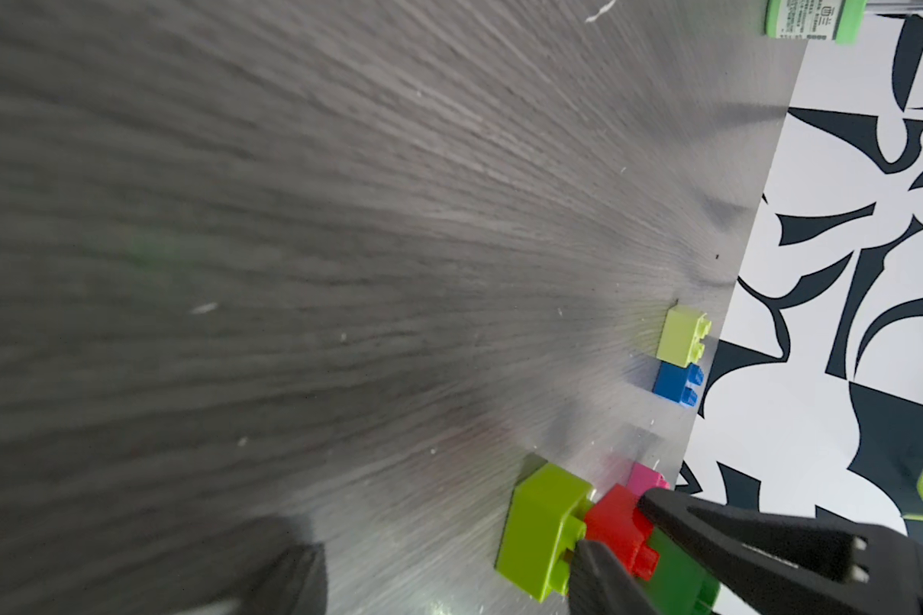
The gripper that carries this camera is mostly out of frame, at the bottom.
Test item: indicate whether the blue brick at column 677, row 384 is located left or right of the gripper. Reply in plain English.
To bring the tool in line with the blue brick at column 677, row 384, nudge it right.
how much further does the gripper need to advance to be level with the blue brick at column 677, row 384
Reply in plain English.
Depth-wise, along the approach, the blue brick at column 677, row 384 lies in front of the fingers by 22.5 centimetres.
